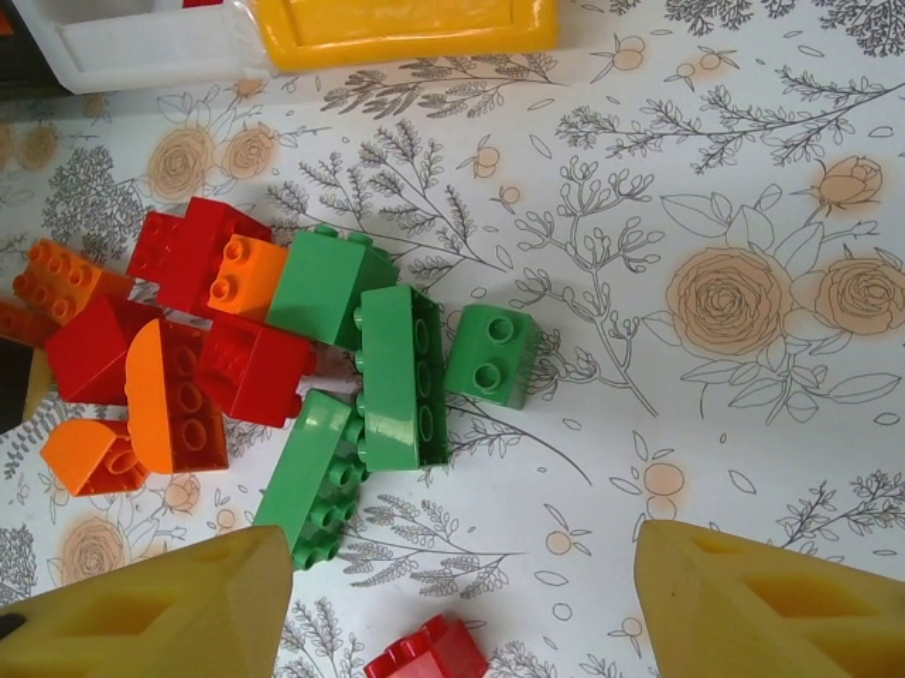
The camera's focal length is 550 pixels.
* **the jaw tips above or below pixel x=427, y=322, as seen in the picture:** below
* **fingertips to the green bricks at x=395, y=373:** 10.1 centimeters
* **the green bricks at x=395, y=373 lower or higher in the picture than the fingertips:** higher
